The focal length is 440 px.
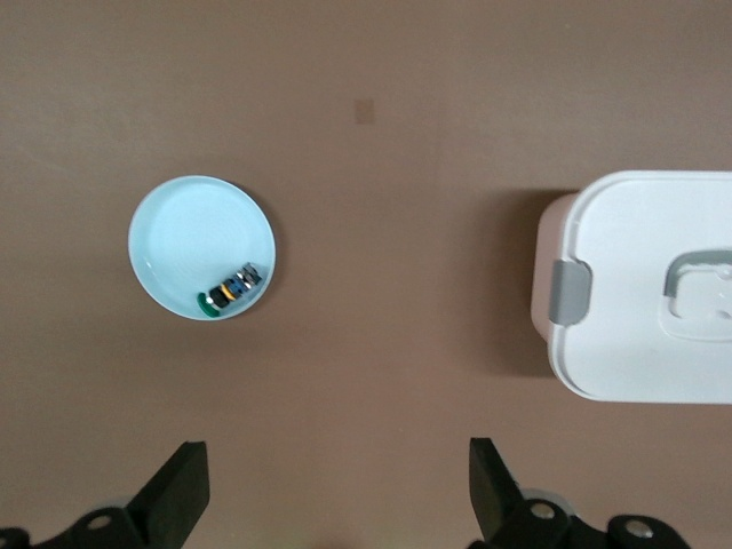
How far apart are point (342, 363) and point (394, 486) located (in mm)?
207

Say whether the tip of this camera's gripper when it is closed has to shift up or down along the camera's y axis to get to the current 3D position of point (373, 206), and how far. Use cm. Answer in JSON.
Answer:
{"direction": "up", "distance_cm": 15.6}

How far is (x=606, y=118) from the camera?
54.8cm

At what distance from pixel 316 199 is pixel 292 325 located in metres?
0.172

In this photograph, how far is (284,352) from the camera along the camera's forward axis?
1.997 ft

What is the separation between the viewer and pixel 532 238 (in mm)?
578

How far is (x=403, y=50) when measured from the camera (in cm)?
53.3

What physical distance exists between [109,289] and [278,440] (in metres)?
0.312

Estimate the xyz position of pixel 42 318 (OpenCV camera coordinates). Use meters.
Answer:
(-0.446, 0.054, 0.599)

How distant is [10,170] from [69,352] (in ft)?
0.815

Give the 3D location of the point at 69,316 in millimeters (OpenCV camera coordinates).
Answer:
(-410, 50, 599)

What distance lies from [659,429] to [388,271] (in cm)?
45.4

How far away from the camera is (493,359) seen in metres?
0.610

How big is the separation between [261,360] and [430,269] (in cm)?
26.3

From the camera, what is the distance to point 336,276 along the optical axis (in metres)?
0.588

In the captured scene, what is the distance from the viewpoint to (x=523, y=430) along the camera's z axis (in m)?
0.631

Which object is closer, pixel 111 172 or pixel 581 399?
pixel 111 172

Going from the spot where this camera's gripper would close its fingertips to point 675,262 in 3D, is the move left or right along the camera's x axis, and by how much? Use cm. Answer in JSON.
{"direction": "right", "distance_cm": 30.7}

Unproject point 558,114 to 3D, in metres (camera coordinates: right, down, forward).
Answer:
(0.235, -0.204, 0.548)

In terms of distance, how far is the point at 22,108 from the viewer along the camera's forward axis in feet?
1.793

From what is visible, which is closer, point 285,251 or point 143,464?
point 285,251

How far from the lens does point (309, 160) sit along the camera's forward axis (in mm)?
559

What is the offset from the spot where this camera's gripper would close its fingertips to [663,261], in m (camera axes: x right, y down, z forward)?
(0.295, -0.080, 0.262)

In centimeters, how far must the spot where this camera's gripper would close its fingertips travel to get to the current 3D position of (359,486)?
54.2

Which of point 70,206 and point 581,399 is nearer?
point 70,206
